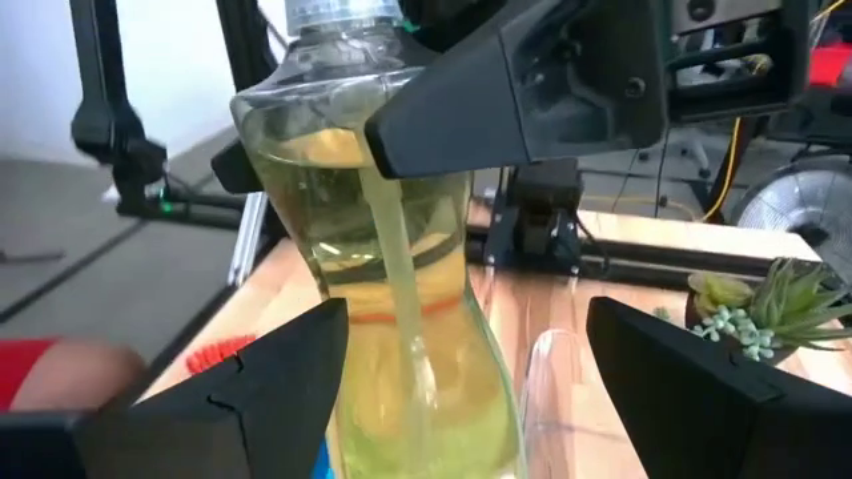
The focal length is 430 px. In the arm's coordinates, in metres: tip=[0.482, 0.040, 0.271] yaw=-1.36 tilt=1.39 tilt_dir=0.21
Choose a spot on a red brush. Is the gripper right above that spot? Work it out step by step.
Red brush: pixel (205, 353)
Spot straight below the gripper: (476, 313)
Gap right in the picture ≈ -0.232 m
Gap up in the picture ≈ 0.213 m (as if seen from straight overhead; perspective puts the point's pixel below the landing spot)
Picture right, in the arm's axes = (cos(yaw), sin(yaw)) = (cos(-1.36), sin(-1.36)) = (0.209, -0.978)
Picture up, in the arm's axes = (-sin(yaw), cos(yaw)) = (0.978, 0.209)
Move = gap right · picture right + gap up · picture up = -0.232 · (0.209, -0.978) + 0.213 · (0.978, 0.209) = (0.160, 0.271) m
Goal = tip + move = (0.482, 0.040) + (0.160, 0.271) = (0.642, 0.311) m
Length of the move = √(0.160² + 0.271²) = 0.315 m
Lined up (within 0.02 m)? 0.315 ≥ 0.02, so no
